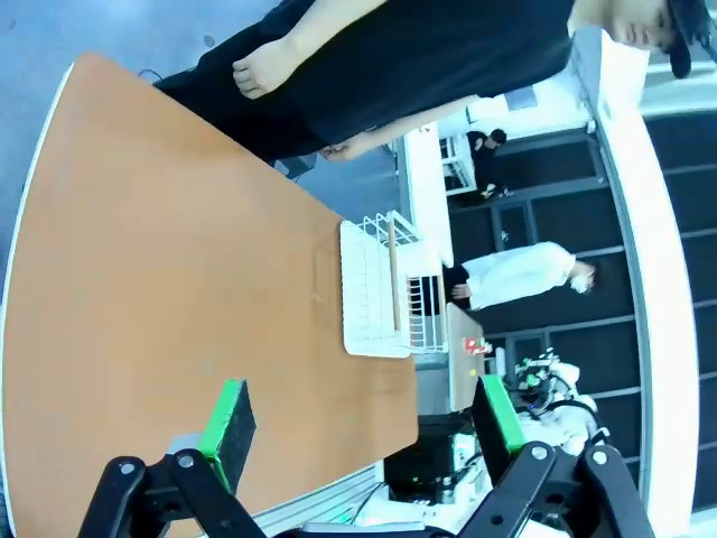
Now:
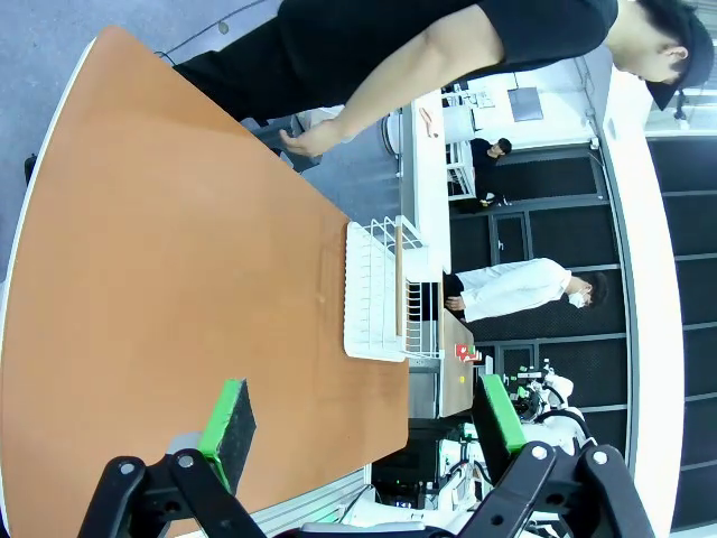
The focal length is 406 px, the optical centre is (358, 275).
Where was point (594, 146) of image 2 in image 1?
[590, 129]
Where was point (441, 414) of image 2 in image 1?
[453, 408]
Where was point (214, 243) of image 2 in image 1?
[204, 252]
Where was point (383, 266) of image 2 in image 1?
[378, 262]
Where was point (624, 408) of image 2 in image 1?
[638, 391]
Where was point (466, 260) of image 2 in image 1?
[471, 253]
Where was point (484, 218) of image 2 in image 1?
[486, 209]
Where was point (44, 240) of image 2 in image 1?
[38, 260]
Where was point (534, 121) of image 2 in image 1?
[529, 109]
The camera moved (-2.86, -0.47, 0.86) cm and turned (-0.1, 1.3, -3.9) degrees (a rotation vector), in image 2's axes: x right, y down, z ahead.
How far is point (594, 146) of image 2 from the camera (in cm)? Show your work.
Same point in image 1: (590, 129)
Lens distortion: too large to triangulate
Estimated depth ≈ 340.8 cm
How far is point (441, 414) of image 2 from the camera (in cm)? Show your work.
Same point in image 1: (453, 408)
Lens distortion: too large to triangulate
Estimated depth ≈ 191.9 cm
